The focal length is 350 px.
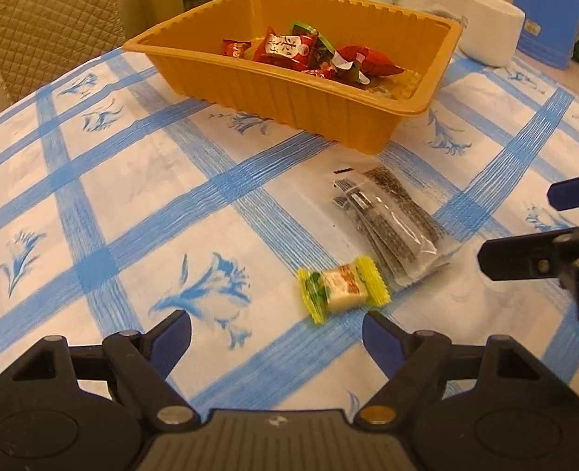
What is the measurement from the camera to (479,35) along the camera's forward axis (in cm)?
33.4

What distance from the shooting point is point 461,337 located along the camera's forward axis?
171mm

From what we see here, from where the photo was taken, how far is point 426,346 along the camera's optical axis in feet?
0.288

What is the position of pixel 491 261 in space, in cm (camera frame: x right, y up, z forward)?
(9.4, -1.2, 14.1)

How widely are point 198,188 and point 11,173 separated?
22.7cm

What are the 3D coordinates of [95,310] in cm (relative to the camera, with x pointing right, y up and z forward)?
(-11.9, -4.7, 18.6)

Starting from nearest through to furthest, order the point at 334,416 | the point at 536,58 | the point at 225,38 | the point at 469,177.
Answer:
the point at 334,416
the point at 469,177
the point at 225,38
the point at 536,58

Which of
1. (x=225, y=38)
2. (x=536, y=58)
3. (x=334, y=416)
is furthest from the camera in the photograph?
(x=536, y=58)

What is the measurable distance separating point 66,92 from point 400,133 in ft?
1.339

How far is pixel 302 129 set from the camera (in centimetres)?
27.2

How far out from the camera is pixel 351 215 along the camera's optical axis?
21.8cm

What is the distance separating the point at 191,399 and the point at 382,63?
32.1 cm

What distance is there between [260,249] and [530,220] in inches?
7.93

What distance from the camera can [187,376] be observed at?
16.5 cm

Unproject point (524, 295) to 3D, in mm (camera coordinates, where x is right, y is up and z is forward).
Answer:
(152, -39, 182)

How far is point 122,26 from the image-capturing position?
84.8 centimetres

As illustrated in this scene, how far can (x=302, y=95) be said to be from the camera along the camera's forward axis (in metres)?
0.228

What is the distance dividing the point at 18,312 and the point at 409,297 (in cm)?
25.8

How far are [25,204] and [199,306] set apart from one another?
20.4 cm

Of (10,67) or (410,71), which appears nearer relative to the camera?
(410,71)

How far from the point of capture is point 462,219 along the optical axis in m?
0.218

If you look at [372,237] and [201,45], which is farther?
[201,45]

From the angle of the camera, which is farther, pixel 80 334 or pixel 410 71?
pixel 410 71
